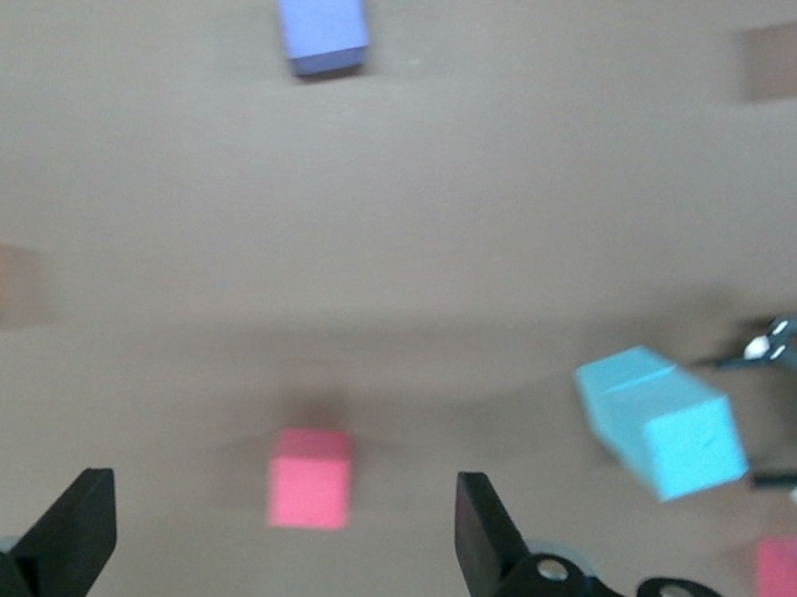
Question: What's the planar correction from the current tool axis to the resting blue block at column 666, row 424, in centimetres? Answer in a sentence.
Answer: The gripper should go 24.7 centimeters to the right and 6.8 centimeters down.

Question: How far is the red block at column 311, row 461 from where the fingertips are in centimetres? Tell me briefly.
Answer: Roughly 31.6 centimeters.

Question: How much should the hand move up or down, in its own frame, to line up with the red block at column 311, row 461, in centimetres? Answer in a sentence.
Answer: In the tool frame, the vertical correction needed to align with the red block at column 311, row 461 is 12.1 centimeters down.

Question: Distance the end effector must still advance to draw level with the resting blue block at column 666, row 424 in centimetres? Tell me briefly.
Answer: About 22.9 centimeters along the axis.

